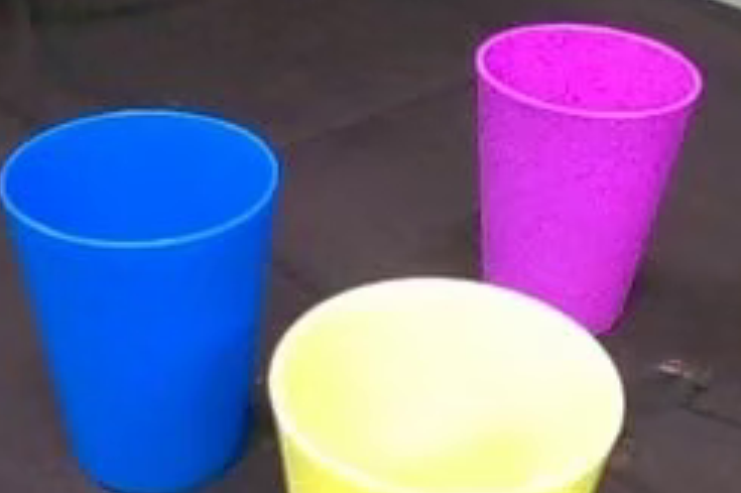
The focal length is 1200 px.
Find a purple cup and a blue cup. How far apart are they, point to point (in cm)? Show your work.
Purple cup: pixel (539, 107), depth ≈ 31.6 cm
Blue cup: pixel (137, 207), depth ≈ 31.1 cm
Difference across the image ≈ 10.9 cm
Depth difference = 31.6 − 31.1 = 0.5 cm
Distance = √(difference across the image² + depth difference²) = √(10.9² + 0.5²) = 10.9 cm
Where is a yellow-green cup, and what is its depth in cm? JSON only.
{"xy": [446, 409], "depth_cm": 24.6}
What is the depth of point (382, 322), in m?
0.238
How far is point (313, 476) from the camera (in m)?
0.199
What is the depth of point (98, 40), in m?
0.538
